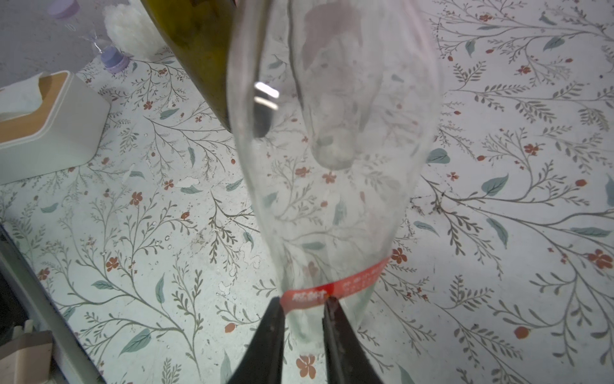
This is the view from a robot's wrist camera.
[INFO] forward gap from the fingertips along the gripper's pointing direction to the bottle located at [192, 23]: 159 millimetres.
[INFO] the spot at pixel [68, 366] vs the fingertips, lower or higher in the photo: Lower.
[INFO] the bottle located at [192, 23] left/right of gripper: Left.
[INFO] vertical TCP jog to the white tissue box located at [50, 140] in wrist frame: 12 millimetres up.
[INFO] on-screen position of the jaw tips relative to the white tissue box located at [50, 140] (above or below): Below.
